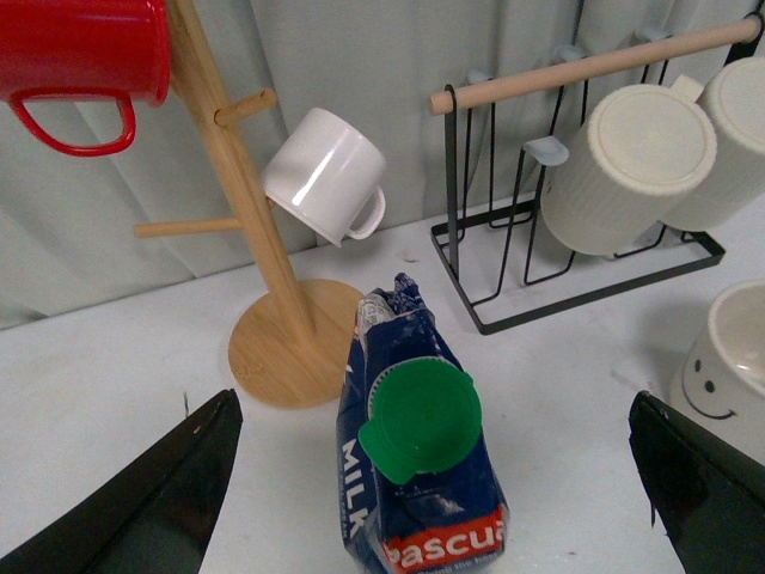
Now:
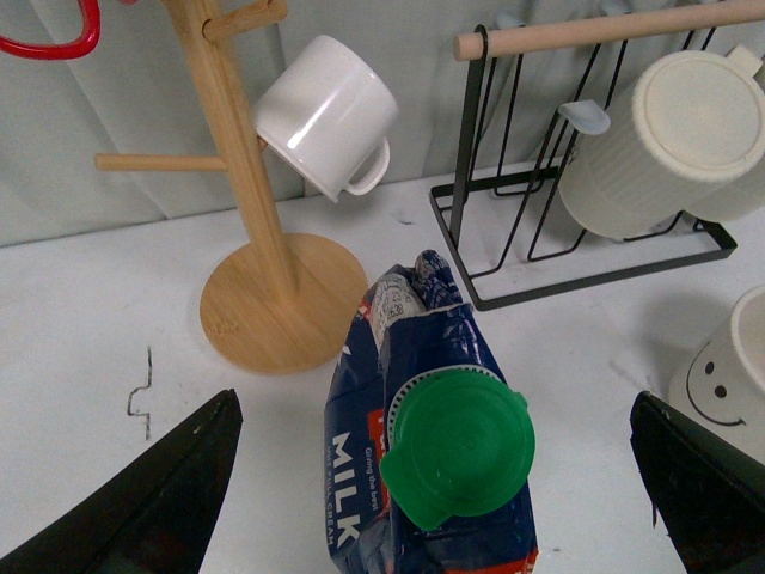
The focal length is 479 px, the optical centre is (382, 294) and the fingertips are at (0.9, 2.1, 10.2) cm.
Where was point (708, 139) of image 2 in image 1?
[659, 158]
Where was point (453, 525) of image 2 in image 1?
[426, 486]
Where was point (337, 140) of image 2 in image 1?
[335, 194]
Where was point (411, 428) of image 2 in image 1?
[381, 406]
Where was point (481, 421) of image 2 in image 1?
[436, 396]
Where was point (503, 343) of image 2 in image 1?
[509, 363]
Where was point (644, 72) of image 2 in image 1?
[596, 107]
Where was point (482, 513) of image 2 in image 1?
[444, 469]
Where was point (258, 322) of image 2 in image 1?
[281, 361]
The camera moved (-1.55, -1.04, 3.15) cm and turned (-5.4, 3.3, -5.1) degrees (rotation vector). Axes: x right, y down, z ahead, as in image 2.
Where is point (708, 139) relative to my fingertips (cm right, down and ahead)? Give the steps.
Match in image 1: (659, 158)
Lens distortion: small
Corrected for the turn = (659, 158) rotated by (5.4, -3.3, 5.1) degrees = (643, 137)
Parallax in x = 643 - 708 = -65 px
Pixels from centre = 643 - 382 = 261 px
Depth = (focal length * move right - pixels from centre * move ahead) / parallax = (479 * (-1.55) - 261 * 3.15) / (-65) = (-742.45 - 822.15) / (-65) = -1564.6 / (-65) = 24.1 cm
Right of the camera: about 16.7 cm
Down from the camera: about -7.9 cm
From the fingertips = (right, down, depth) - fingertips = (16.7, -7.9, 24.1) - (0.9, 2.1, 10.2) = (15.8, -10.0, 13.9) cm
Would the fingertips close on that exact spot? no
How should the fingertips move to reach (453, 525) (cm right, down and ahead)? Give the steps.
Match in image 1: (426, 486)
Lens distortion: small
Corrected for the turn = (426, 486) rotated by (5.4, -3.3, 5.1) degrees = (383, 437)
Parallax in y = 437 - 525 = -88 px
Pixels from centre = 437 - 294 = 143 px
Depth = (focal length * move down - pixels from centre * move ahead) / parallax = (479 * (-1.04) - 143 * 3.15) / (-88) = (-498.16 - 450.45) / (-88) = -948.61 / (-88) = 10.8 cm
Right of the camera = (x - centre x) * depth / focal length = (453 - 382) * 10.8 / 479 = 1.6 cm
Down from the camera = (y - centre y) * depth / focal length = (525 - 294) * 10.8 / 479 = 5.2 cm
From the fingertips = (right, down, depth) - fingertips = (1.6, 5.2, 10.8) - (0.9, 2.1, 10.2) = (0.7, 3.1, 0.6) cm
Would the fingertips close on that exact spot? no
